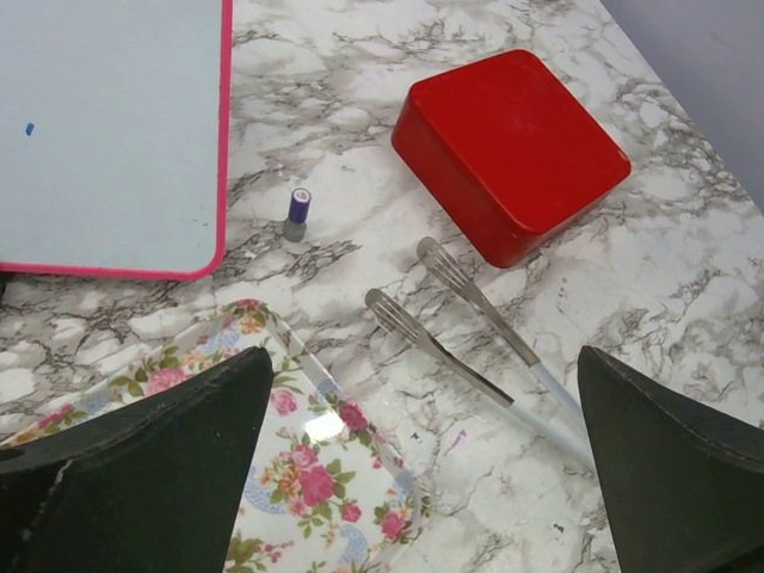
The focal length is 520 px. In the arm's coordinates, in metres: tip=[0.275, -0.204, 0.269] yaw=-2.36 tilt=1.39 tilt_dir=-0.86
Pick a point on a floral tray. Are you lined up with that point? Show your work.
Floral tray: pixel (336, 504)
Where the gripper would land if it went straight down: (306, 488)
Error right in the picture ≈ 0.021 m
Error up in the picture ≈ -0.009 m
Picture right, in the arm's axes = (cos(yaw), sin(yaw)) = (cos(-2.36), sin(-2.36)) = (-0.710, -0.704)
Picture up, in the arm's axes = (-sin(yaw), cos(yaw)) = (0.704, -0.710)
Move = error right × picture right + error up × picture up = 0.021 × (-0.710, -0.704) + (-0.009) × (0.704, -0.710) = (-0.021, -0.008) m
Goal = tip + move = (0.275, -0.204) + (-0.021, -0.008) = (0.254, -0.212) m
Length of the move = √((-0.021)² + (-0.008)²) = 0.022 m
Lined up (within 0.02 m)? 0.022 ≥ 0.02, so no
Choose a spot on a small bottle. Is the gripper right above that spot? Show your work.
Small bottle: pixel (293, 229)
Where the gripper would land if it went straight down: (306, 488)
Error right in the picture ≈ -0.037 m
Error up in the picture ≈ 0.194 m
Picture right, in the arm's axes = (cos(yaw), sin(yaw)) = (cos(-2.36), sin(-2.36)) = (-0.710, -0.704)
Picture up, in the arm's axes = (-sin(yaw), cos(yaw)) = (0.704, -0.710)
Move = error right × picture right + error up × picture up = -0.037 × (-0.710, -0.704) + 0.194 × (0.704, -0.710) = (0.163, -0.112) m
Goal = tip + move = (0.275, -0.204) + (0.163, -0.112) = (0.438, -0.316) m
Length of the move = √(0.163² + (-0.112)²) = 0.198 m
Lined up (within 0.02 m)? 0.198 ≥ 0.02, so no
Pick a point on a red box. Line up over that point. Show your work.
Red box: pixel (504, 146)
Where the gripper would land if it went straight down: (306, 488)
Error right in the picture ≈ 0.135 m
Error up in the picture ≈ 0.297 m
Picture right, in the arm's axes = (cos(yaw), sin(yaw)) = (cos(-2.36), sin(-2.36)) = (-0.710, -0.704)
Picture up, in the arm's axes = (-sin(yaw), cos(yaw)) = (0.704, -0.710)
Move = error right × picture right + error up × picture up = 0.135 × (-0.710, -0.704) + 0.297 × (0.704, -0.710) = (0.113, -0.306) m
Goal = tip + move = (0.275, -0.204) + (0.113, -0.306) = (0.388, -0.510) m
Length of the move = √(0.113² + (-0.306)²) = 0.326 m
Lined up before moving (within 0.02 m)? 0.326 ≥ 0.02, so no
